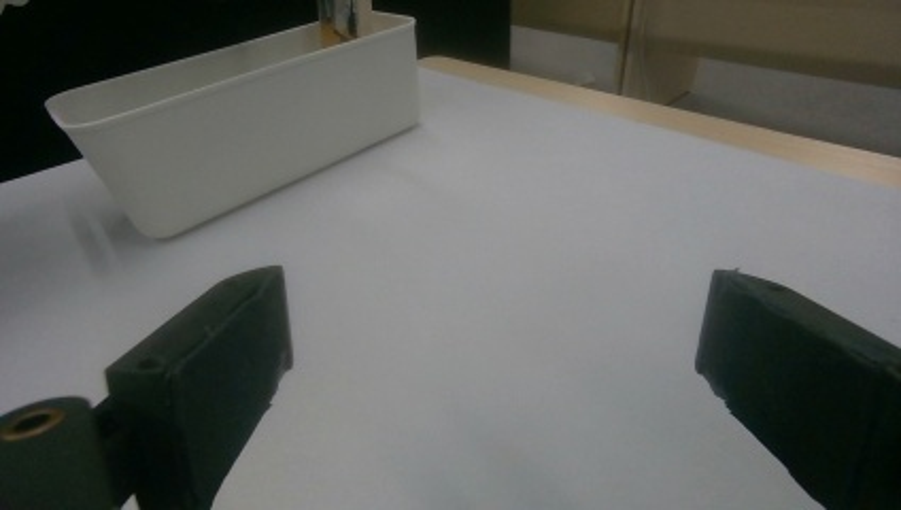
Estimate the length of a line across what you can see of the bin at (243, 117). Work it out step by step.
Actual size ~ 25.9 cm
Edge pixels: (96, 172), (415, 54)
Size in pixels = sqrt((415 - 96)**2 + (172 - 54)**2) = 340 px
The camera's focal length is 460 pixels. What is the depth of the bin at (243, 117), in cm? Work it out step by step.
Depth = focal length * actual size / size in pixels = 460 * 25.9 / 340 = 35.0 cm
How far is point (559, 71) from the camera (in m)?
2.57
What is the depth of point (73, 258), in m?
0.33
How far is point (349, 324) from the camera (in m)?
0.26
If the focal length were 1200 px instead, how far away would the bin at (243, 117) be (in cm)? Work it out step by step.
Depth = focal length * actual size / size in pixels = 1200 * 25.9 / 340 = 91.4 cm
